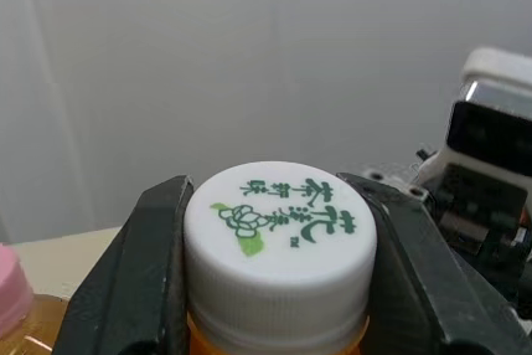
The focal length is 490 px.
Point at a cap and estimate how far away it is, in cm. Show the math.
Pixel: (279, 235)
Edges: (186, 263), (372, 263)
Span in the image = 372 - 186 = 186 px
Actual span ≈ 2.8 cm
Depth = focal length · actual span / span in the image = 490 · 2.8 / 186 = 7.4 cm
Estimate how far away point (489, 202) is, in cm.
19.6
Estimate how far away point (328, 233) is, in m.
0.074
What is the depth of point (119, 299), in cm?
6.2
